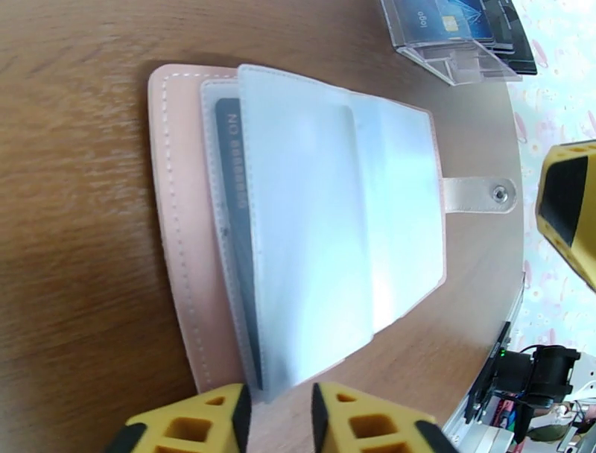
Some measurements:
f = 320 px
Give me the depth of the surface at 468,116.
A) 2.8 inches B) 4.9 inches C) 8.3 inches D) 14.3 inches
C
Which lies at the greater depth: the surface at 519,384 or the surface at 190,13?
A) the surface at 519,384 B) the surface at 190,13
A
I'd like the distance from the camera to the surface at 277,313.
A) 0.3 inches B) 3.7 inches C) 1.7 inches D) 0.8 inches
B
Guess how far the surface at 83,350 is from the lens.
A) 4.9 inches B) 2.4 inches C) 9.7 inches
B
